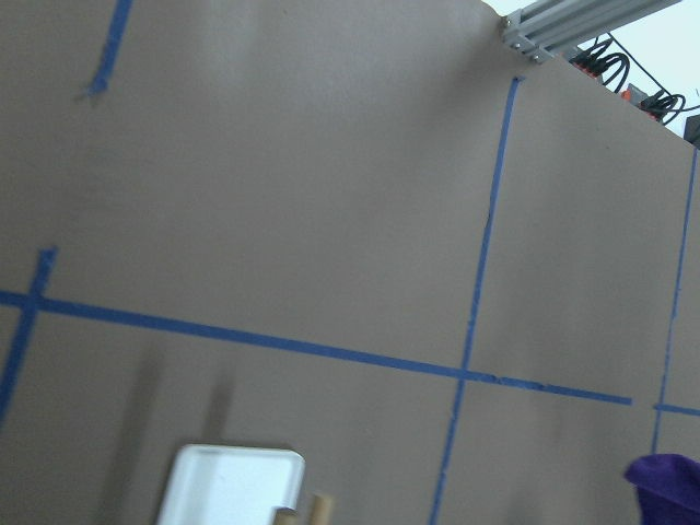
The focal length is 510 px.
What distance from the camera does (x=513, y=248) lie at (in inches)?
22.98

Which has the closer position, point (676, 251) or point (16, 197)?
point (16, 197)

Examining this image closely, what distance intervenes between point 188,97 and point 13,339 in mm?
215

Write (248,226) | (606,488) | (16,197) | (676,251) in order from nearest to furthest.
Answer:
(16,197)
(248,226)
(606,488)
(676,251)

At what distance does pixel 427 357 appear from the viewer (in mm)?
518

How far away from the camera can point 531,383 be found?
59.8 cm

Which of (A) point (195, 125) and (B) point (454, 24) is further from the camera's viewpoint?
(B) point (454, 24)

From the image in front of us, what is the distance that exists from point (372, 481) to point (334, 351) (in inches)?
5.28

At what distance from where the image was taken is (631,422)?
702mm

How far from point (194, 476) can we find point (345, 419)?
0.139 meters

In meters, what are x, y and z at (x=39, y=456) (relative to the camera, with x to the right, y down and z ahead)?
(-0.213, 0.131, 0.347)

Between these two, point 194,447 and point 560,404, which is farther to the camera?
point 560,404

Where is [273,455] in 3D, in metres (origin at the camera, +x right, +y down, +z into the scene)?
(-0.065, 0.161, 0.431)

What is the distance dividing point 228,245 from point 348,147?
14.7 cm

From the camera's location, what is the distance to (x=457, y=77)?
1.778 ft

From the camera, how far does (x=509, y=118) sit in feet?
1.907

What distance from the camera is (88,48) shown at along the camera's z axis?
1.191 ft

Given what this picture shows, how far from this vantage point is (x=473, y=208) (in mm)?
552

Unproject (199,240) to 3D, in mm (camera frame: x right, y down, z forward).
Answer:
(-119, -20, 402)

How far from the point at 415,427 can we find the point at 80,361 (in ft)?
1.022

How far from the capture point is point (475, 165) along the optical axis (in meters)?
0.554

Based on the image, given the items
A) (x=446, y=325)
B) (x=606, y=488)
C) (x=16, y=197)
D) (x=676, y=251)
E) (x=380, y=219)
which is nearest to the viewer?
(x=16, y=197)

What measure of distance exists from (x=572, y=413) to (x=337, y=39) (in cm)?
51.8
